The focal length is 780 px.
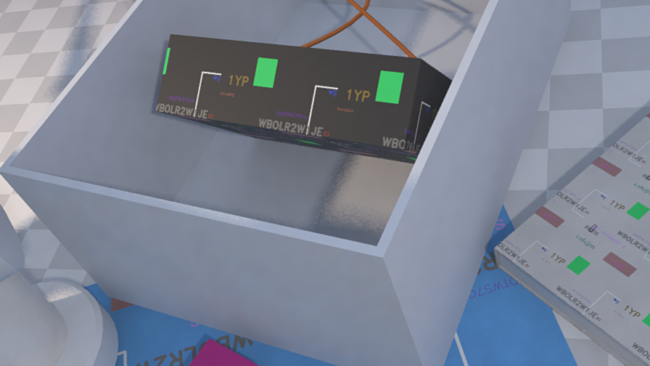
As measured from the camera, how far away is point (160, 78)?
0.686 m

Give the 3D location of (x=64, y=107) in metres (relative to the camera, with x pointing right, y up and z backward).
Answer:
(-0.197, 0.057, -0.594)

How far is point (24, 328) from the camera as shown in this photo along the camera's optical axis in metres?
0.570

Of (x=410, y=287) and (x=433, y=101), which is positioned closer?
(x=410, y=287)

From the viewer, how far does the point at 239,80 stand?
58.8 centimetres

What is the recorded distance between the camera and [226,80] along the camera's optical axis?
1.944 ft

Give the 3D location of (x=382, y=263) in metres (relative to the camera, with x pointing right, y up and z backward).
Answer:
(0.031, -0.044, -0.428)

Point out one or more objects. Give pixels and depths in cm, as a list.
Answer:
- box (305, 94): 56.2 cm

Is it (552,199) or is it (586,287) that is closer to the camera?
(586,287)

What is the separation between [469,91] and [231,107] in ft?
0.597

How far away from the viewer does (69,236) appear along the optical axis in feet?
1.974

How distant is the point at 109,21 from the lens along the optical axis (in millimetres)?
964

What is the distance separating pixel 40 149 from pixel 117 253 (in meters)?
0.095

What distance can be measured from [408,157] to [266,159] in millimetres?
177

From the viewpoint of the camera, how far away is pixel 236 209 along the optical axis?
703mm

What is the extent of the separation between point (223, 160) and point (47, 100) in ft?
0.892

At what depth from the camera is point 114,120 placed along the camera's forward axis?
644mm

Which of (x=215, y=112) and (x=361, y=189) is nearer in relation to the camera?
(x=215, y=112)
